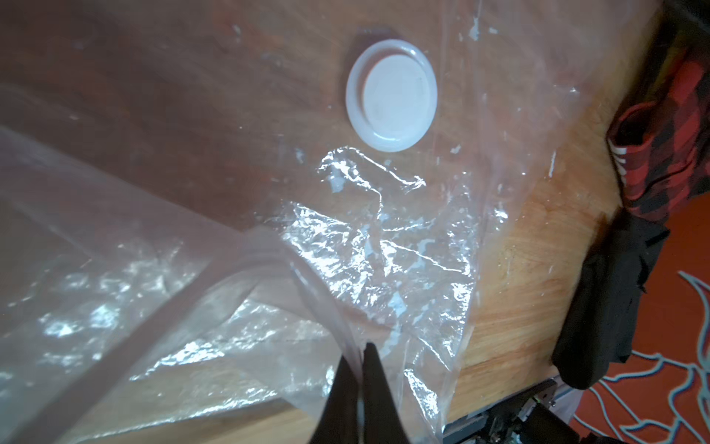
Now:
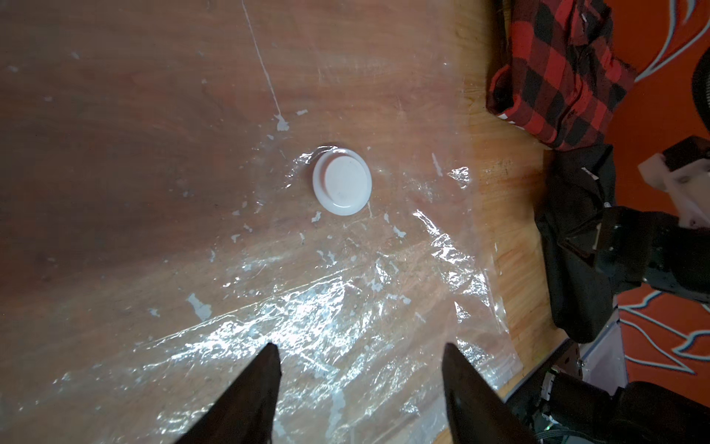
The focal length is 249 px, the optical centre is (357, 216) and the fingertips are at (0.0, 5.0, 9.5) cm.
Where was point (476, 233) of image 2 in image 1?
[542, 249]
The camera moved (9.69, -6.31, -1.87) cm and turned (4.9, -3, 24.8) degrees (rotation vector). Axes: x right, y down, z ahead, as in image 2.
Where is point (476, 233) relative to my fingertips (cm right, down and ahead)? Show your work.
Match in image 1: (542, 249)
Lens distortion: small
Without the rotation = (542, 249) rotated by (-4.9, 3, -24.8) degrees = (564, 184)
Shift in x = 564 - 476 = 88 px
Pixels from centre = 564 - 357 = 207 px
Depth = (focal length * move right - pixels from centre * move ahead) / shift = (249 * 9.69 - 207 * (-1.87)) / 88 = (2412.81 - (-387.09)) / 88 = 2799.9 / 88 = 31.8 cm
Right of the camera = (x - centre x) * depth / focal length = (476 - 357) * 31.8 / 249 = 15.2 cm
Down from the camera = (y - centre y) * depth / focal length = (233 - 216) * 31.8 / 249 = 2.2 cm
Offset = (right, down, depth) - fingertips = (15.2, 2.2, 31.8) - (0.0, 5.0, 9.5) = (15.2, -2.8, 22.3) cm
Is that point where the fingertips would close? no
